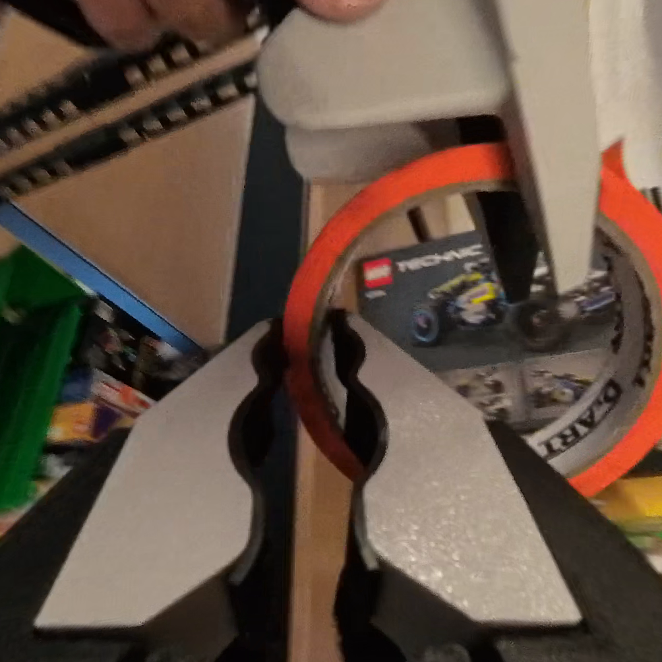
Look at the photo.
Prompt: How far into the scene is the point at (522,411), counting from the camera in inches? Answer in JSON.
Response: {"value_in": 13.0}

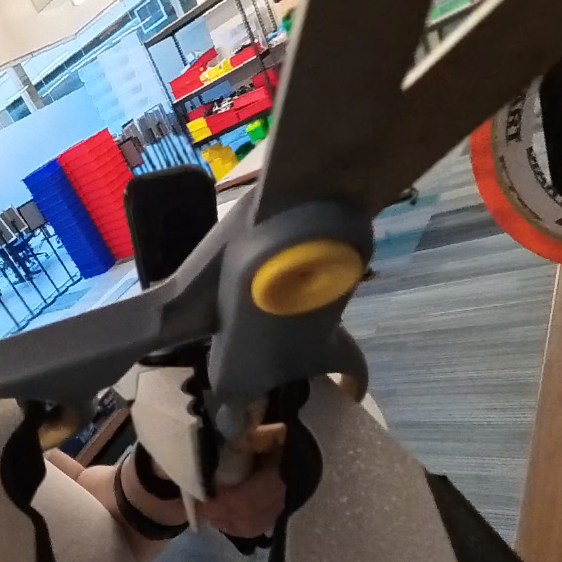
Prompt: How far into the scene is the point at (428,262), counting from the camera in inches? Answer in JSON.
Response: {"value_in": 123.3}

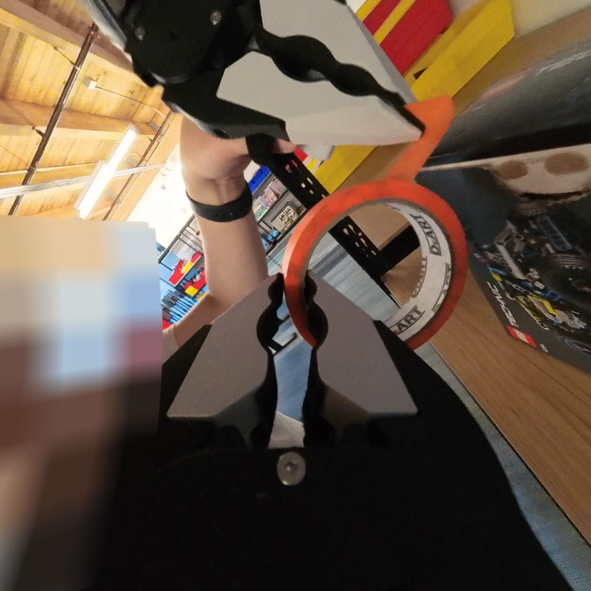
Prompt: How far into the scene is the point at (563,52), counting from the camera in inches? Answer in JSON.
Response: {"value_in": 4.6}

